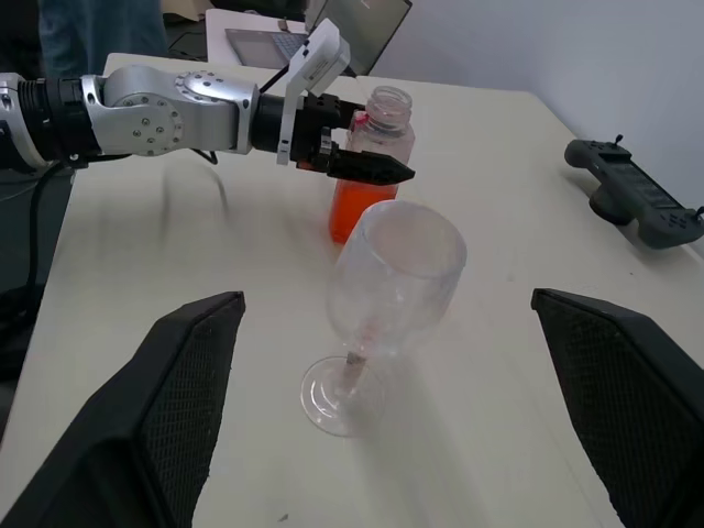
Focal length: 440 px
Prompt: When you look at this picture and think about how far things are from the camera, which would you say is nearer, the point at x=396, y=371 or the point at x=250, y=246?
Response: point at x=396, y=371

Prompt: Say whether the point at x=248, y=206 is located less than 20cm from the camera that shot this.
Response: Nope

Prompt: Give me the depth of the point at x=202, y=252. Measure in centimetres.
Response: 40.6

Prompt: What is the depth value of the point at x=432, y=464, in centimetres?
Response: 31.7

